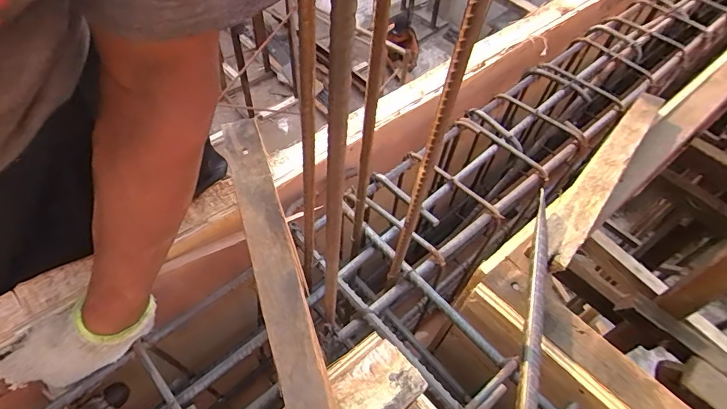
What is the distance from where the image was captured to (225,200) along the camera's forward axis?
1.525 feet

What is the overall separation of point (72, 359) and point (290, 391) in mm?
196

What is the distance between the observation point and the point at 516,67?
0.665 metres

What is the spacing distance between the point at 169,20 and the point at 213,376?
1.010 ft

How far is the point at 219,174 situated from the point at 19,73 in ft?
0.911

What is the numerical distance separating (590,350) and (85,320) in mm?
449

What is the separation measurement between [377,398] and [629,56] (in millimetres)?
705

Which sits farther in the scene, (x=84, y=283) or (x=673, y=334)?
(x=673, y=334)

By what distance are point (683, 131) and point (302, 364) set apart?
61.1cm

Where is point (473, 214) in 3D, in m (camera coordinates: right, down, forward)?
(0.186, 0.017, 0.721)

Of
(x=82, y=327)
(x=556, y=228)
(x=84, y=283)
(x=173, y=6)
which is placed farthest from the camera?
(x=556, y=228)

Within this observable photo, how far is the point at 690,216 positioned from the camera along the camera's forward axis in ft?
4.577

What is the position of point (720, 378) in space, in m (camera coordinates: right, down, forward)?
(0.656, 0.320, 0.784)

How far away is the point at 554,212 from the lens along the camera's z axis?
1.579 feet

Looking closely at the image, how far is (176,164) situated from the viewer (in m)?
0.306

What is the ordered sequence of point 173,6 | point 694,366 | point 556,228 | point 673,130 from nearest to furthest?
1. point 173,6
2. point 556,228
3. point 673,130
4. point 694,366

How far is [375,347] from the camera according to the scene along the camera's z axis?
0.391 meters

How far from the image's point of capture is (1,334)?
368 mm

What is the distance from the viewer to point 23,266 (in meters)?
0.383

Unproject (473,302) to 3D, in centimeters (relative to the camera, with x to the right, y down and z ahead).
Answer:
(11.4, 10.1, 44.0)

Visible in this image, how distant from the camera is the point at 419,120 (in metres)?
0.657

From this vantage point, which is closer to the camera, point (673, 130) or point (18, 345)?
point (18, 345)

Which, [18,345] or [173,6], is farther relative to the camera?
[18,345]
